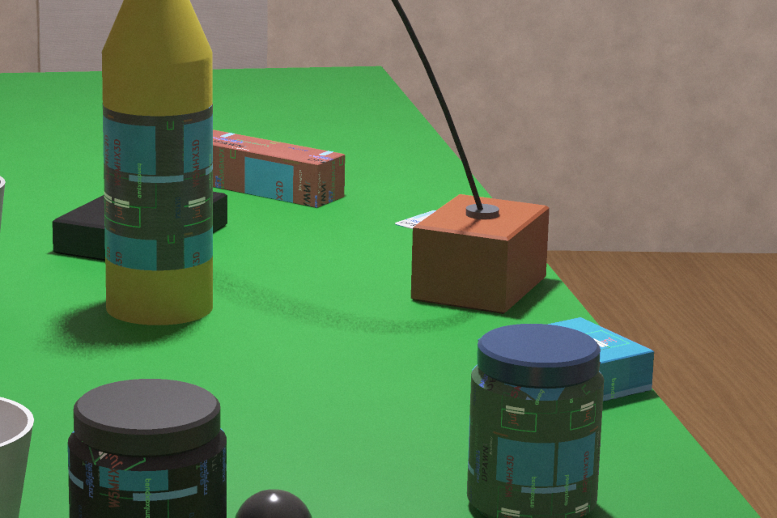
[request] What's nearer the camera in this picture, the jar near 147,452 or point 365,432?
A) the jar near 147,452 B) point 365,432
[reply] A
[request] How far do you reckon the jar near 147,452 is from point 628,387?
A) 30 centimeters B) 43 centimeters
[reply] B
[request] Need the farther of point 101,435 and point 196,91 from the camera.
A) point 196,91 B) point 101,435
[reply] A
